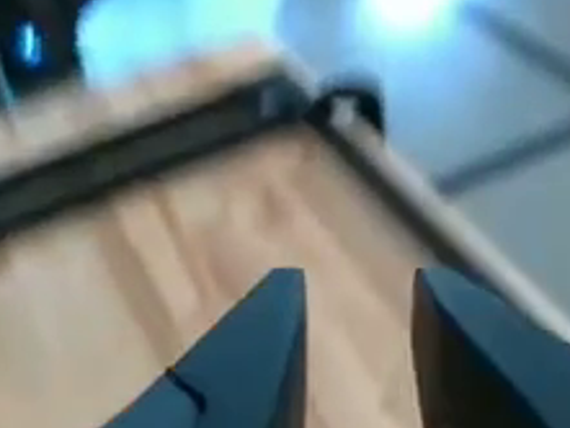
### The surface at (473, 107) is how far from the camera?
2.172 meters

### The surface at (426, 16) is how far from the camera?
2.525 meters

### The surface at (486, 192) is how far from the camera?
1.927 meters

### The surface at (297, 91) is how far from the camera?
0.773 meters

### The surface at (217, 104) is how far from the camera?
0.768 meters

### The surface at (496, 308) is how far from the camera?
0.095 meters

